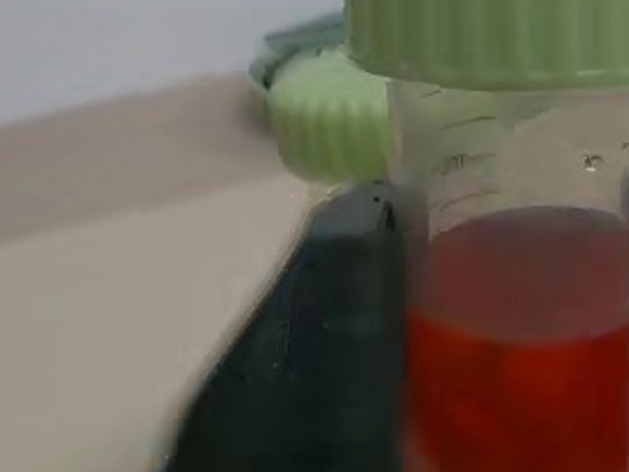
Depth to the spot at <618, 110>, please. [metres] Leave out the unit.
0.079
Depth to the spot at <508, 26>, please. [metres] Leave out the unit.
0.071
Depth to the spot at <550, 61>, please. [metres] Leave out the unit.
0.071
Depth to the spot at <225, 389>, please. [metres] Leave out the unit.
0.076
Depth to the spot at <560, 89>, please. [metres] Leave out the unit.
0.074
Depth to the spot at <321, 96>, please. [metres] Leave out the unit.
0.135
